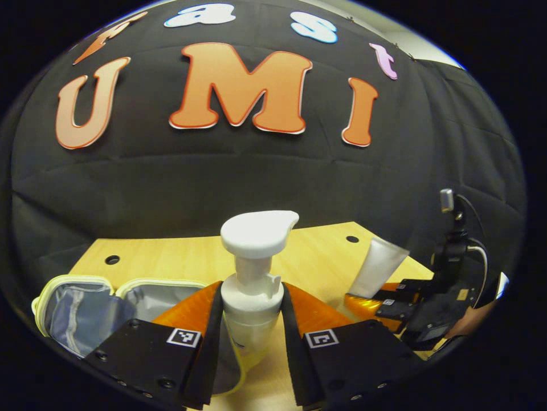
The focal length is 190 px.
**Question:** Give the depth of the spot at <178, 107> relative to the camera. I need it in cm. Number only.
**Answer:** 36.4

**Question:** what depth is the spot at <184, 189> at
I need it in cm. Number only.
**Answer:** 49.6

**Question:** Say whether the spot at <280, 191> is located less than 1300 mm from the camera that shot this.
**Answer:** yep

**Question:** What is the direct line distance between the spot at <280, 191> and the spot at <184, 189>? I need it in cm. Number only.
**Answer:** 31.5

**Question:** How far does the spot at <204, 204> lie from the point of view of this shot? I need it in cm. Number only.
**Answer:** 54.6

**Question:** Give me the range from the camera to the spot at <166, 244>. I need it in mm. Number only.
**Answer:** 542

